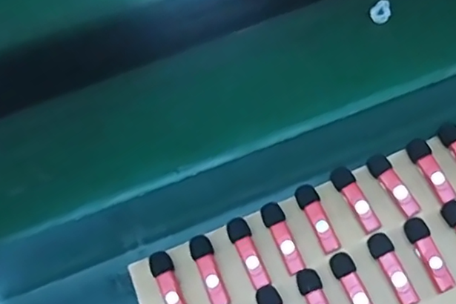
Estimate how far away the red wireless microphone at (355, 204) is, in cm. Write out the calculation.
Opposite edges: (336, 168), (376, 229)
True size across the view ≈ 6.6 cm
Apparent size = √((376 − 336)² + (229 − 168)²) = 73 px
Focal length ≈ 550 px
Depth = focal length × true size ÷ apparent size = 550 × 6.6 ÷ 73 = 49.7 cm
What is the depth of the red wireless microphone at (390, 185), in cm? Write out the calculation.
Opposite edges: (371, 156), (416, 214)
True size across the view ≈ 6.5 cm
Apparent size = √((416 − 371)² + (214 − 156)²) = 73 px
Depth = focal length × true size ÷ apparent size = 550 × 6.5 ÷ 73 = 49.0 cm
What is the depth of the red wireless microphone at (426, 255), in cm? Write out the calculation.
Opposite edges: (409, 218), (449, 288)
True size across the view ≈ 6.9 cm
Apparent size = √((449 − 409)² + (288 − 218)²) = 81 px
Depth = focal length × true size ÷ apparent size = 550 × 6.9 ÷ 81 = 46.9 cm
